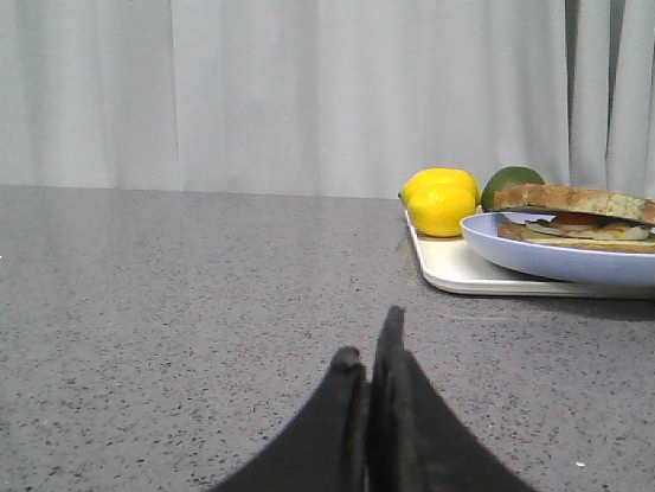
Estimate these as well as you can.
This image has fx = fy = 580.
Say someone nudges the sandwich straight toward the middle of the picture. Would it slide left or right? Left.
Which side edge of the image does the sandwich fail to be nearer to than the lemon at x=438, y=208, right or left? Left.
